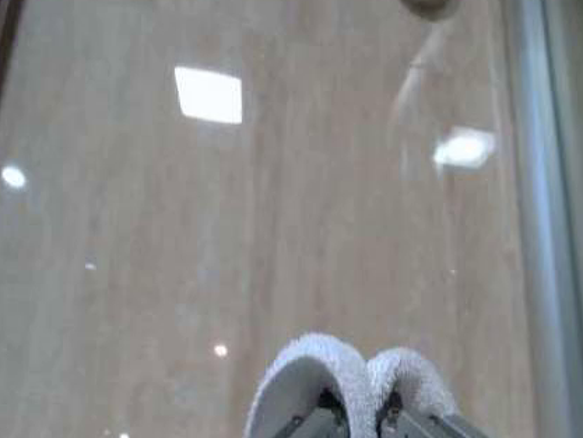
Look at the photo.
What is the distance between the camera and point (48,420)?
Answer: 34.4 centimeters
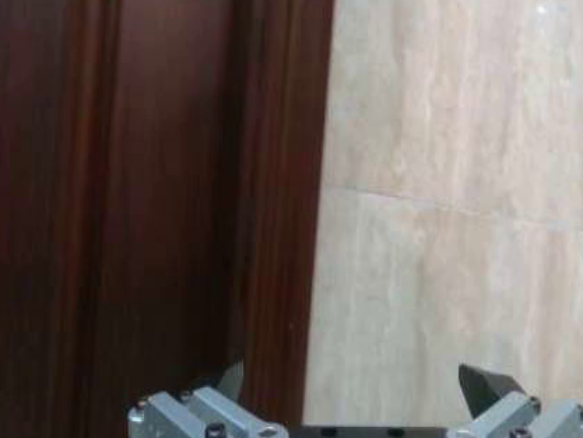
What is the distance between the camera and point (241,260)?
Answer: 43.6 centimeters
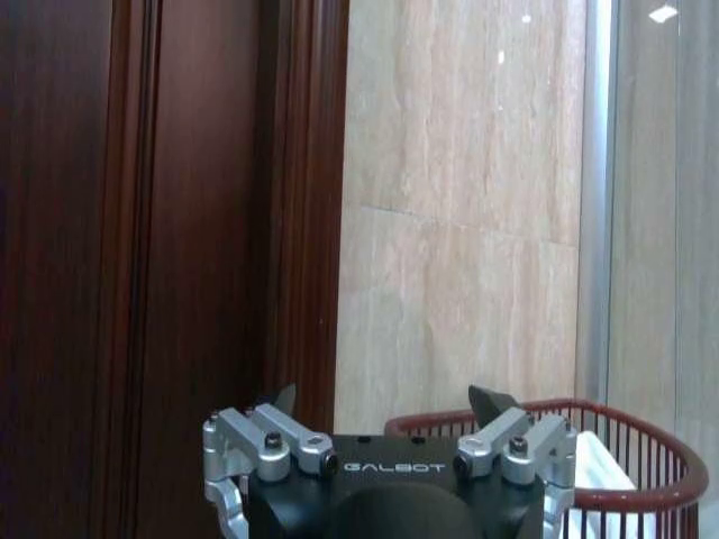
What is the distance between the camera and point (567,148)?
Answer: 62.6 centimeters
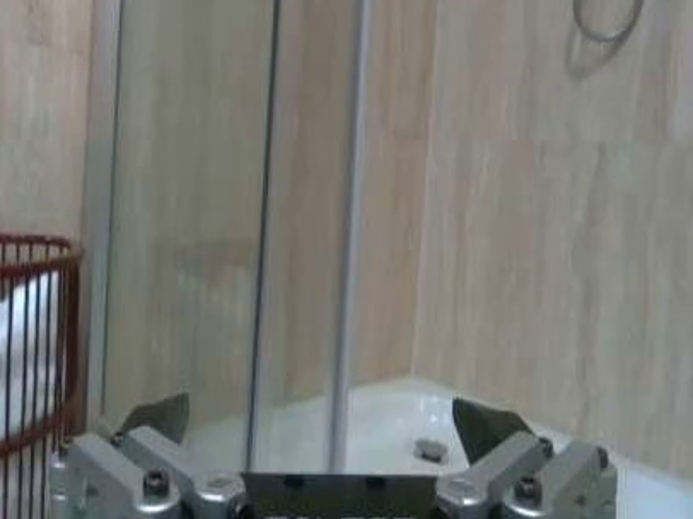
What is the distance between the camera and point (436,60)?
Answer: 128.6 centimeters
